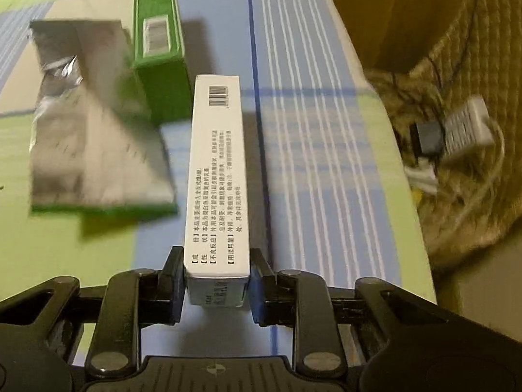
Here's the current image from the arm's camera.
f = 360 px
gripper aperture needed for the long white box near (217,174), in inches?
about 0.9 in
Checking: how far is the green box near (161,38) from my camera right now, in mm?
about 208 mm
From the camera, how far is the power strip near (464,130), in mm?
about 479 mm
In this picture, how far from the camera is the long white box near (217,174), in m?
about 0.148 m
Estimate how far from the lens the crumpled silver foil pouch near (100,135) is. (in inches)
about 7.8 in
